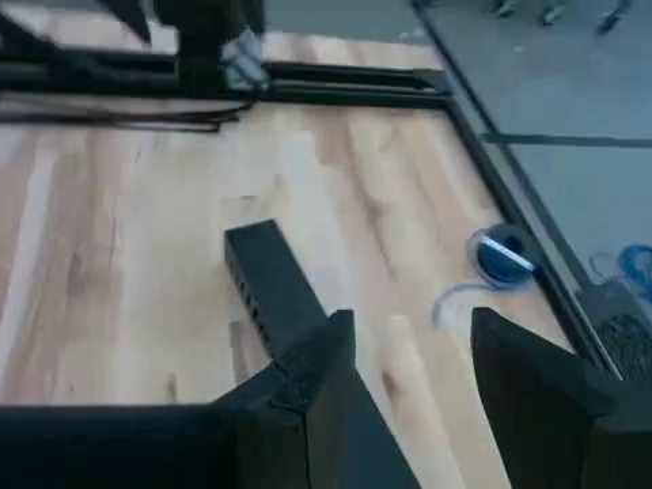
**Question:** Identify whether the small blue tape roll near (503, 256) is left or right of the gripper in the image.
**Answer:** right

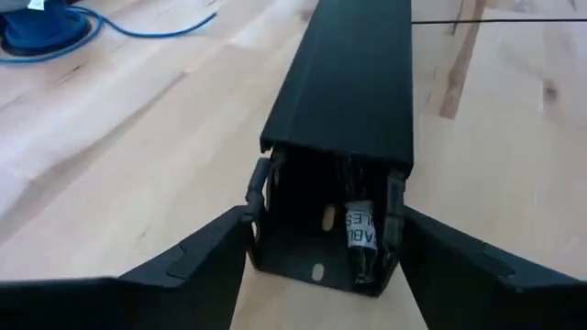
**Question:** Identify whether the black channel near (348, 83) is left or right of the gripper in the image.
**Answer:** right

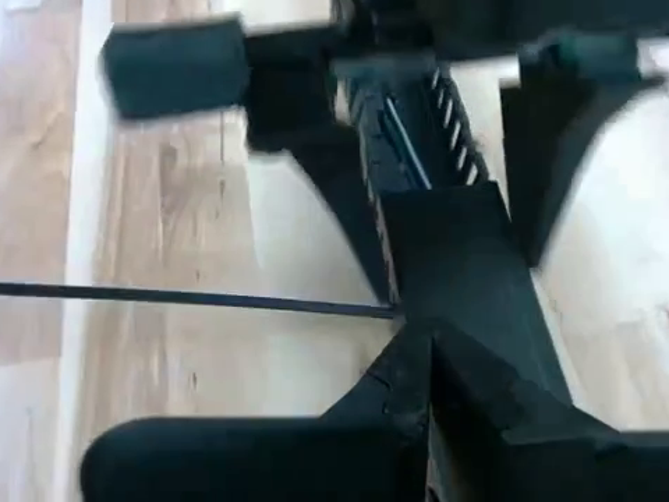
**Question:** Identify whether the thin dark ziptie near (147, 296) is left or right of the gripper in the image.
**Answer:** left

